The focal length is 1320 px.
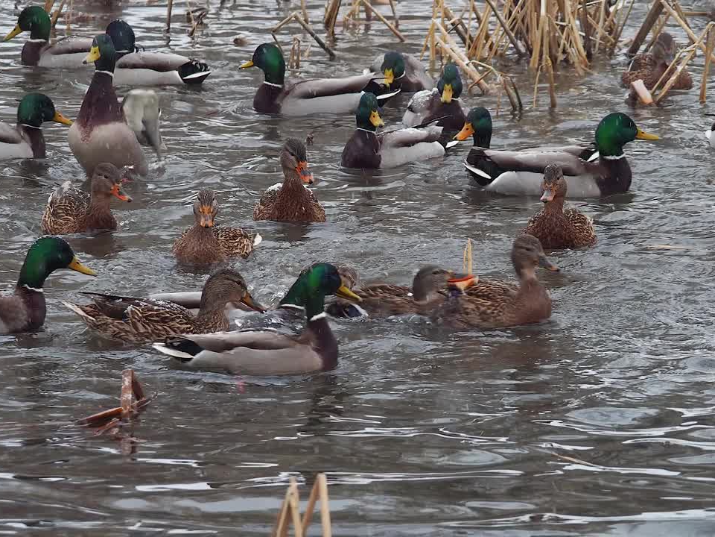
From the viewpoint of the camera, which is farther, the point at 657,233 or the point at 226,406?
the point at 657,233

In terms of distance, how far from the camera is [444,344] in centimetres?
732

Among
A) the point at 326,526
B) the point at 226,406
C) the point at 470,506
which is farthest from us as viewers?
the point at 226,406

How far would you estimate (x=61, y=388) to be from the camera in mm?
6435

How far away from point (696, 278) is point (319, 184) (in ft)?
12.1

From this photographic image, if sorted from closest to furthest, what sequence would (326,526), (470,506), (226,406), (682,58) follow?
1. (326,526)
2. (470,506)
3. (226,406)
4. (682,58)

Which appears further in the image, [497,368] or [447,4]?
[447,4]

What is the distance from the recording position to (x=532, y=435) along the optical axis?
582cm

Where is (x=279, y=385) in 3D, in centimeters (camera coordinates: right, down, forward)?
(-39, 59, 663)

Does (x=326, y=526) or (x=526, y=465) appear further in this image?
(x=526, y=465)

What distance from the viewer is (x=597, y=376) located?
6.63 metres

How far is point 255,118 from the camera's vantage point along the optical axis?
13010 mm

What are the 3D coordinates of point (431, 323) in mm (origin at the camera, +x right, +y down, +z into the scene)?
(431, 318, 7677)

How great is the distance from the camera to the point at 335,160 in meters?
11.7

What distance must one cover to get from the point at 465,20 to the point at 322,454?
11.7 m

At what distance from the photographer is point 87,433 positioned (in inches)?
227

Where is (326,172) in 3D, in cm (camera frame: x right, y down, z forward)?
(-27, -82, 1133)

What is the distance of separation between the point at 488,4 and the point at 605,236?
4896mm

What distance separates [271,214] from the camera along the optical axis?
9722mm

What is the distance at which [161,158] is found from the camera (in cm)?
1133

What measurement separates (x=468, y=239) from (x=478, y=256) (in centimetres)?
58

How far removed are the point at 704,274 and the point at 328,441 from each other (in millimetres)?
3536

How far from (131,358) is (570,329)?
2.46 meters
